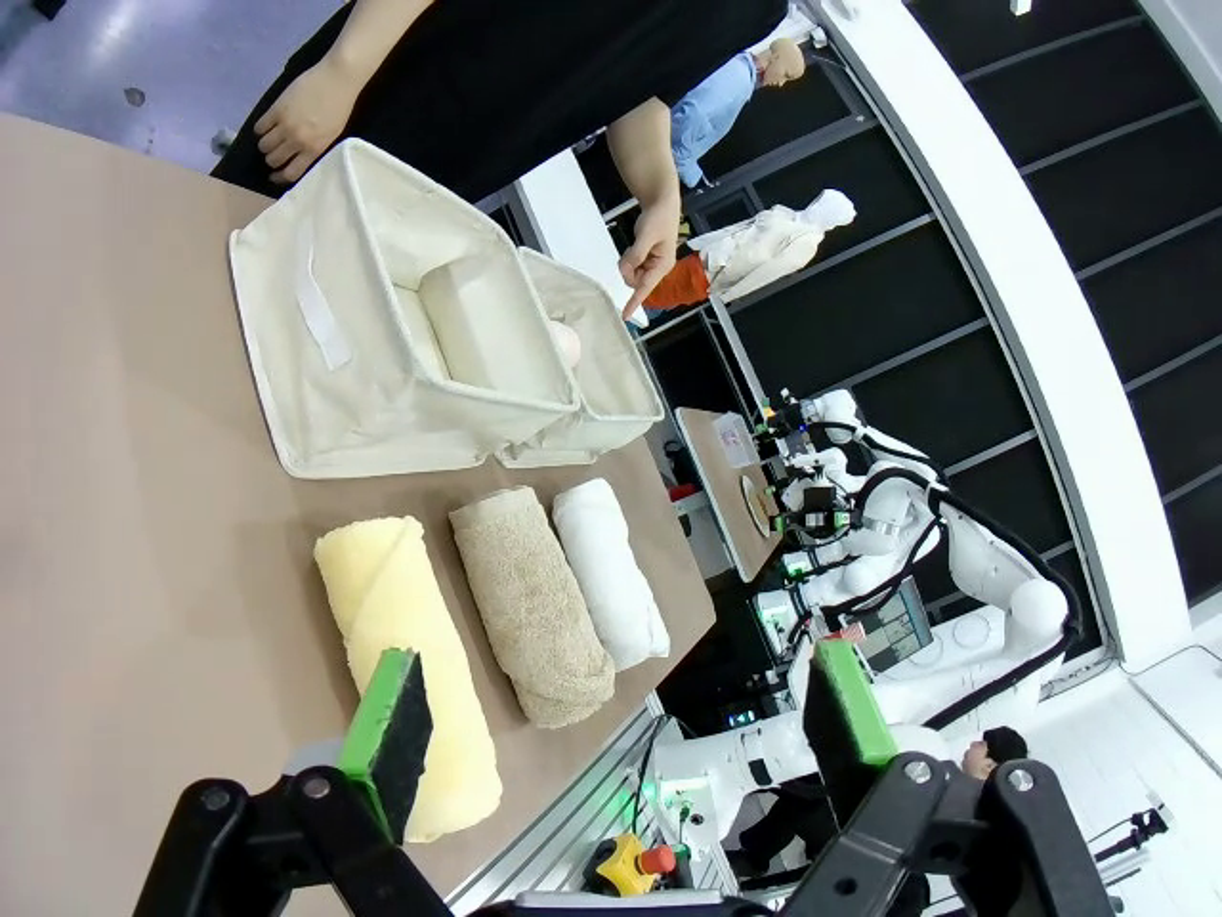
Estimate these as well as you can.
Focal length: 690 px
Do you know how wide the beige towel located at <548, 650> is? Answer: A gripper closing on the beige towel located at <548, 650> needs an opening of about 8.9 cm.
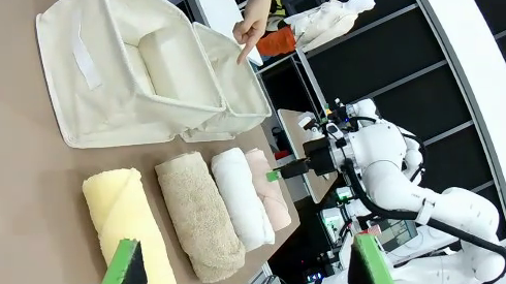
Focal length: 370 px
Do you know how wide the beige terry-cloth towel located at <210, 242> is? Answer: A gripper closing on the beige terry-cloth towel located at <210, 242> needs an opening of about 8.6 cm.
